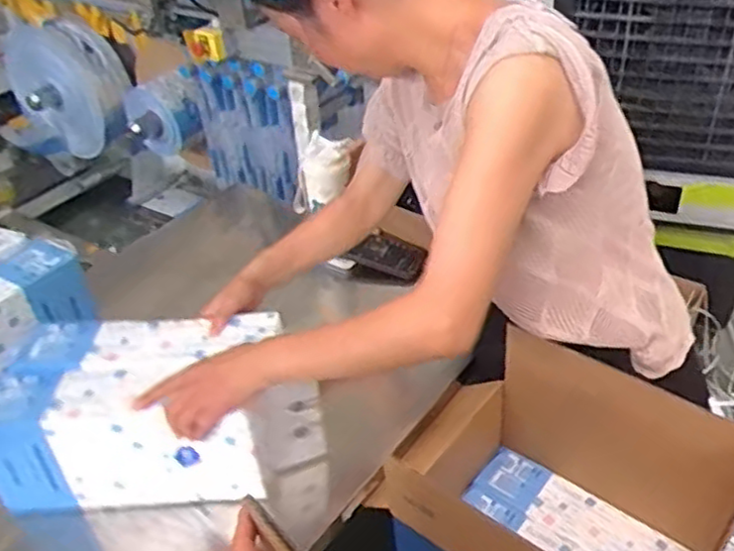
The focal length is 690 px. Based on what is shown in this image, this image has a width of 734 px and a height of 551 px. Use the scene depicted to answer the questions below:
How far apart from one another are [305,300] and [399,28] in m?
0.674

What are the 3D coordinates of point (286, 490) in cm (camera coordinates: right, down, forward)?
(-10.7, 28.8, 93.8)

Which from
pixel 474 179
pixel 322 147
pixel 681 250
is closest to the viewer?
pixel 474 179

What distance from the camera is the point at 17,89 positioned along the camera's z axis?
7.116 feet

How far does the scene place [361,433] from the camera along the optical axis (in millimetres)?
1049

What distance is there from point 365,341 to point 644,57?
1284mm

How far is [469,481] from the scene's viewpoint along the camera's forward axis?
3.372ft

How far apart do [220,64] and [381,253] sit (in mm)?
818

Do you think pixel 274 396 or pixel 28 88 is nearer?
pixel 274 396

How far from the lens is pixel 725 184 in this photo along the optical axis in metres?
1.732

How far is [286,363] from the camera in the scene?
2.436 feet

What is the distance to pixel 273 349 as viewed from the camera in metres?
0.757

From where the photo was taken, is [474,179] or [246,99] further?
[246,99]

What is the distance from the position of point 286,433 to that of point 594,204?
1.540ft

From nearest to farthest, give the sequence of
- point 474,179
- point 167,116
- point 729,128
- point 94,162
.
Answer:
point 474,179
point 729,128
point 167,116
point 94,162

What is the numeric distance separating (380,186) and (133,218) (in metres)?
1.768

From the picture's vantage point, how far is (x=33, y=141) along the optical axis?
2.418 metres

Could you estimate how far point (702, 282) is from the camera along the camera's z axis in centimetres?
185.3

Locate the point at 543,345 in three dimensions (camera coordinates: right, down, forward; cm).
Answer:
(24.1, 9.6, 93.7)

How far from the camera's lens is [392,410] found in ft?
3.415

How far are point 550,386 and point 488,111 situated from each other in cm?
45.6

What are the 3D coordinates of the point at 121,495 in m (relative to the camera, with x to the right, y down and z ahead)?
(-0.298, 0.268, 0.862)

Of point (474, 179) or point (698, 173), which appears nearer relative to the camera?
point (474, 179)
